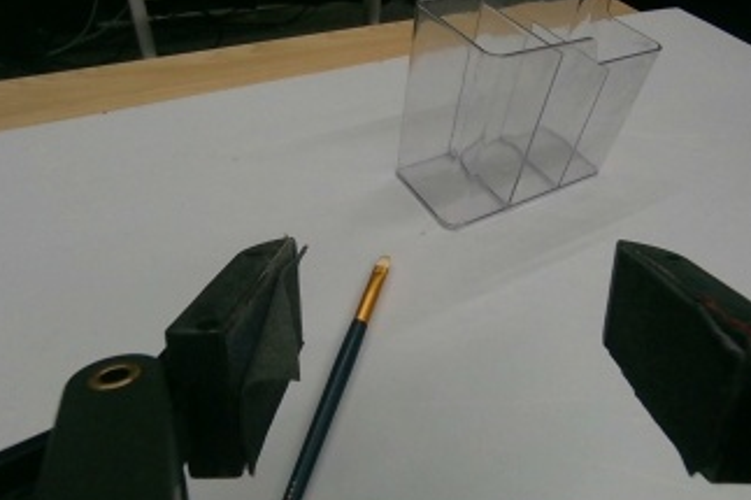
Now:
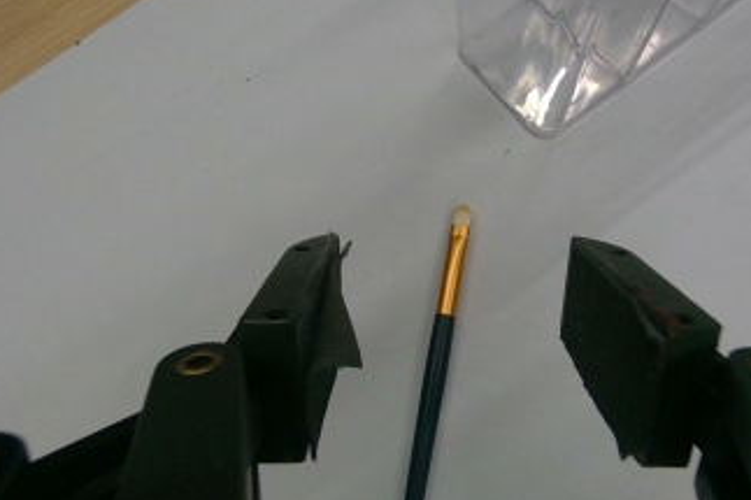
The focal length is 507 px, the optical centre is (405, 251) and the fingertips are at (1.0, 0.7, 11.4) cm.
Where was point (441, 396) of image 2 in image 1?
[346, 381]
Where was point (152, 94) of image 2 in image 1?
[153, 152]
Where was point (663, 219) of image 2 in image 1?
[531, 291]
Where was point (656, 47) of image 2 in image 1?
[527, 195]
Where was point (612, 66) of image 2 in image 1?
[500, 198]
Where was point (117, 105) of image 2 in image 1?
[120, 153]
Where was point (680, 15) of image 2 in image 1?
[542, 178]
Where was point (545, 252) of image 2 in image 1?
[445, 297]
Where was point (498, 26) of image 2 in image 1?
[426, 164]
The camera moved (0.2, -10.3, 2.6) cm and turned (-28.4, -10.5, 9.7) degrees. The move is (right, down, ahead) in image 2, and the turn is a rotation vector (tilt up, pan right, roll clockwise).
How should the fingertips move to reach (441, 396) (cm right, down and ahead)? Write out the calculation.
In image 1: (346, 381)
Lens distortion: small
Without the rotation = (346, 381) rotated by (28.4, 10.5, -9.7) degrees = (442, 125)
Shift in y = 125 - 396 = -271 px
Pixels from centre = 125 - 251 = -126 px
Depth = (focal length * move down - pixels from centre * move ahead) / shift = (507 * (-10.3) - (-126) * 2.6) / (-271) = (-5222.1 - (-327.6)) / (-271) = -4894.5 / (-271) = 18.1 cm
Right of the camera = (x - centre x) * depth / focal length = (441 - 405) * 18.1 / 507 = 1.3 cm
Down from the camera = (y - centre y) * depth / focal length = (396 - 251) * 18.1 / 507 = 5.2 cm
Offset = (right, down, depth) - fingertips = (1.3, 5.2, 18.1) - (1.0, 0.7, 11.4) = (0.3, 4.5, 6.7) cm
Between the fingers? no
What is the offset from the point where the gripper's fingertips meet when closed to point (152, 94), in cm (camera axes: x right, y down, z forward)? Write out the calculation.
In image 1: (153, 152)
Lens distortion: small
Without the rotation = (153, 152) rotated by (28.4, 10.5, -9.7) degrees = (181, -92)
Shift in y = -92 - 94 = -186 px
Pixels from centre = -92 - 251 = -343 px
Depth = (focal length * move down - pixels from centre * move ahead) / shift = (507 * (-10.3) - (-343) * 2.6) / (-186) = (-5222.1 - (-891.8)) / (-186) = -4330.3 / (-186) = 23.3 cm
Right of the camera = (x - centre x) * depth / focal length = (152 - 405) * 23.3 / 507 = -11.6 cm
Down from the camera = (y - centre y) * depth / focal length = (94 - 251) * 23.3 / 507 = -7.2 cm
Offset = (right, down, depth) - fingertips = (-11.6, -7.2, 23.3) - (1.0, 0.7, 11.4) = (-12.6, -7.9, 11.9) cm
Between the fingers? no
